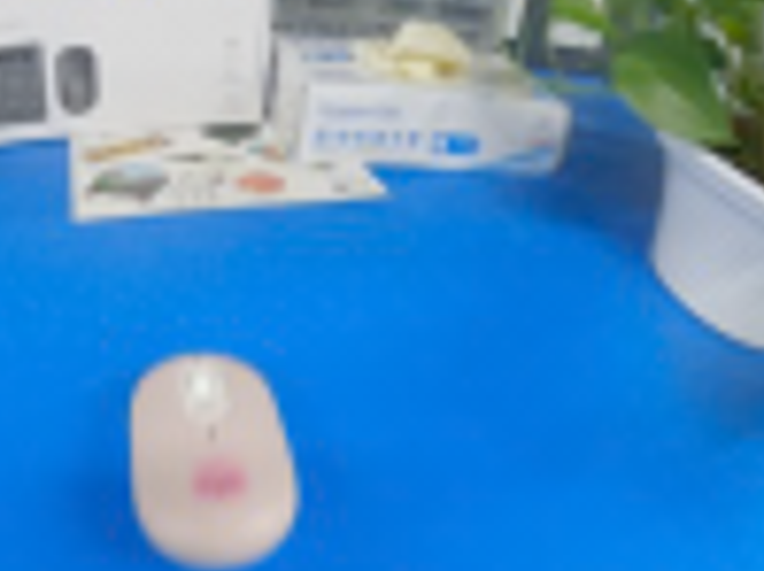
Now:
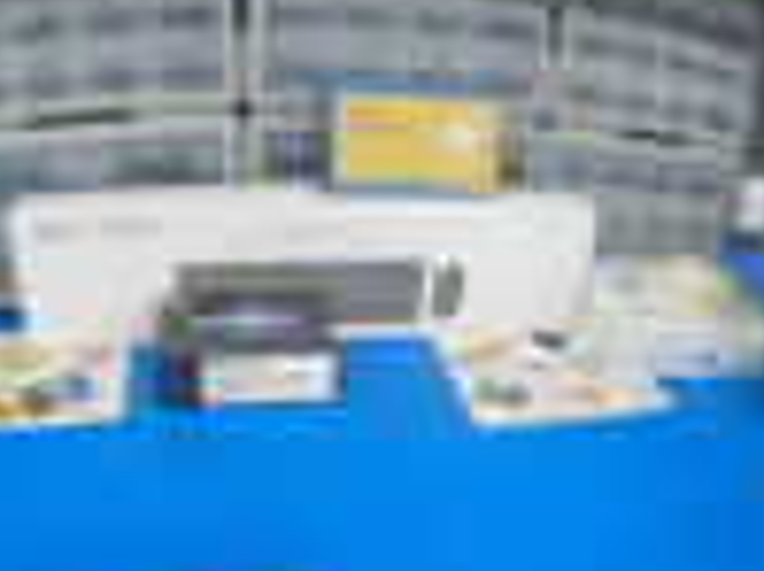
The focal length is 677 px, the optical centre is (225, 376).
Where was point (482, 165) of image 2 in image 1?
out of view
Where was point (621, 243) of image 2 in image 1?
[345, 23]
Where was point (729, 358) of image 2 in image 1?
[494, 145]
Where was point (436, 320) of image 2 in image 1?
[69, 115]
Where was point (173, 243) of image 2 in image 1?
out of view
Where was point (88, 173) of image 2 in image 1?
out of view
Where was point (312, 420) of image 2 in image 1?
out of view
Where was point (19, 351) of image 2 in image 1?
out of view
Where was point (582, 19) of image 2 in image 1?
out of view
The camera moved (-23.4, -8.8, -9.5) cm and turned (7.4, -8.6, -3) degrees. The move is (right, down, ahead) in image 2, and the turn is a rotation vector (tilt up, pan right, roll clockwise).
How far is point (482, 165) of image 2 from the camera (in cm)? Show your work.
Same point in image 1: out of view, so can't triangulate
Estimated depth ~ 53.3 cm
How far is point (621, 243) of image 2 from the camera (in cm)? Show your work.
Same point in image 1: (345, 23)
Lens distortion: too large to triangulate
Estimated depth ~ 65.2 cm
